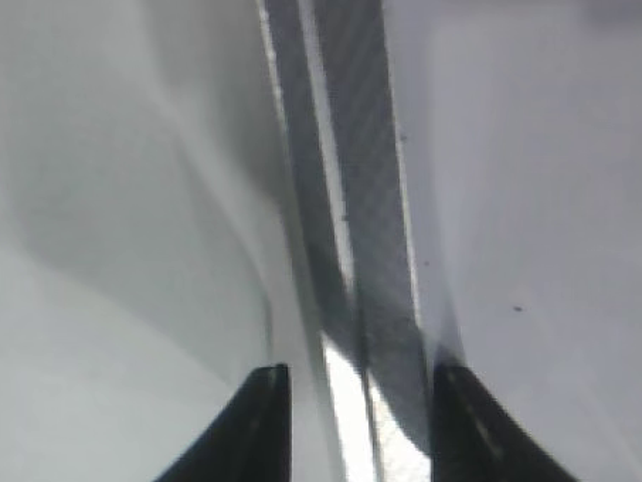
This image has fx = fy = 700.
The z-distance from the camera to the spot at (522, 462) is 0.09 m.
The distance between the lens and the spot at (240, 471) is 0.09 m.
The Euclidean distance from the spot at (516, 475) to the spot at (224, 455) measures 0.04 m.
